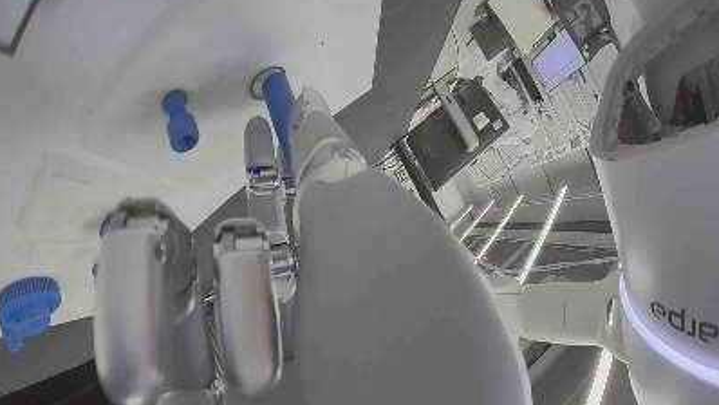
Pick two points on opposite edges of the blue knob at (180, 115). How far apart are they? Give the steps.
Real size ≈ 2.4 cm
Edge pixels: (176, 90), (186, 151)
Size in pixels = √((186 − 176)² + (151 − 90)²) = 62 px
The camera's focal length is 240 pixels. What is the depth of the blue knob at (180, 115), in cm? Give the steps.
Distance = focal length × real size / size in pixels = 240 × 2.4 / 62 = 9.3 cm
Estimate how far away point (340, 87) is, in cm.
19.5
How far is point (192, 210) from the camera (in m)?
0.191
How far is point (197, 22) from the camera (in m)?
0.072
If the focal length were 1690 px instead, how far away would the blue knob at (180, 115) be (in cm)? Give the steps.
Distance = focal length × real size / size in pixels = 1690 × 2.4 / 62 = 65.4 cm
